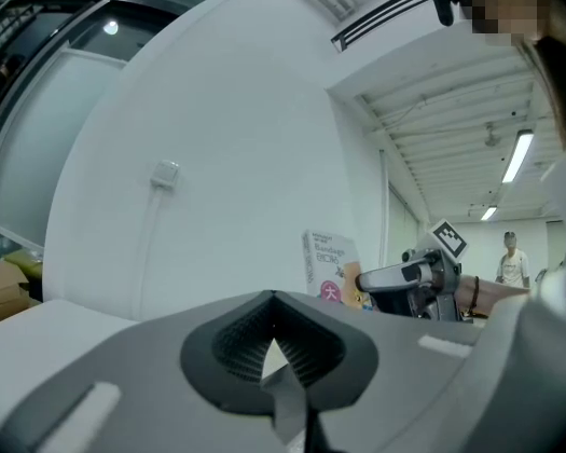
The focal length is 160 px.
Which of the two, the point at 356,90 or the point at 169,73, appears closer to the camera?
the point at 169,73

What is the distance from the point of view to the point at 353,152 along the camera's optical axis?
1310 millimetres

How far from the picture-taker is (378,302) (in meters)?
0.213

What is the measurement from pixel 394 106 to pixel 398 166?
1019 mm

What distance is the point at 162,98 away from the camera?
0.439 m

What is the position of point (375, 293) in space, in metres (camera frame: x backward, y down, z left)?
(-0.212, 0.098, -0.133)

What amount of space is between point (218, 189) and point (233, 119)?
0.351m

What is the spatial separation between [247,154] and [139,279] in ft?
2.179

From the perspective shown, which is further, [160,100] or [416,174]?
[416,174]

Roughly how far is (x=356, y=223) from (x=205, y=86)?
1.353 m

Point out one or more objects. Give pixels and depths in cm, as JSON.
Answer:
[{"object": "package", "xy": [326, 264], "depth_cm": 19.8}]

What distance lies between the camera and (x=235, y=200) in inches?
25.91

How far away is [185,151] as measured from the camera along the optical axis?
526 mm

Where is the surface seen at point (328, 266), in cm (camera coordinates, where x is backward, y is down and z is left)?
(-19.7, 5.0, -5.6)

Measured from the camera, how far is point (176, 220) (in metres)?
0.518

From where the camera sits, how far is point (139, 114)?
1.299 feet

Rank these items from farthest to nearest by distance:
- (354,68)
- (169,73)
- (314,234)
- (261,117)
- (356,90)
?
(356,90)
(354,68)
(261,117)
(169,73)
(314,234)

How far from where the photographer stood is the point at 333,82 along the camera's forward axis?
106.7cm
